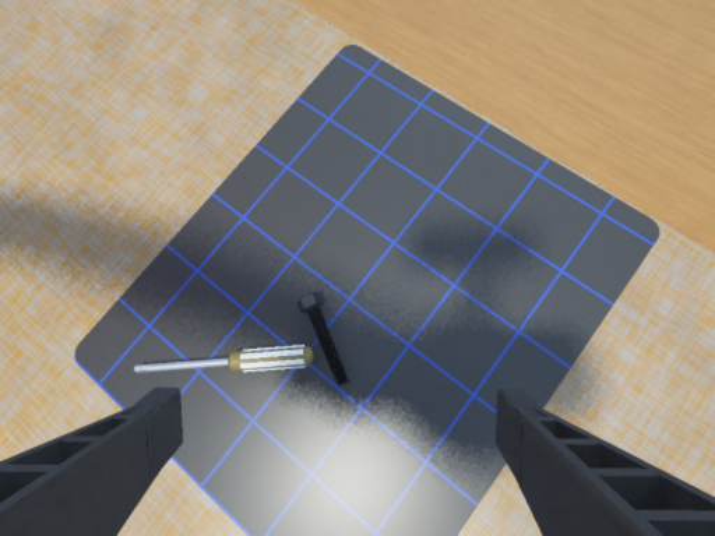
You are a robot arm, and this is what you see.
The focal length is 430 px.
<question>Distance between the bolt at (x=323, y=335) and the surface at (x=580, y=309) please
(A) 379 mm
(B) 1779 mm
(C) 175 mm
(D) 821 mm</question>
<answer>C</answer>
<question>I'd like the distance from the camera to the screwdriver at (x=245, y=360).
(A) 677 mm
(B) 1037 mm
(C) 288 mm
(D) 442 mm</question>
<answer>C</answer>
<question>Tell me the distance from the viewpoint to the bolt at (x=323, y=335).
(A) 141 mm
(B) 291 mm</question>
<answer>B</answer>
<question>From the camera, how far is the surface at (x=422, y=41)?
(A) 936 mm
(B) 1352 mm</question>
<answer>B</answer>
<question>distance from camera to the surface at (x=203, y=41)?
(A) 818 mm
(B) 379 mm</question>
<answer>B</answer>
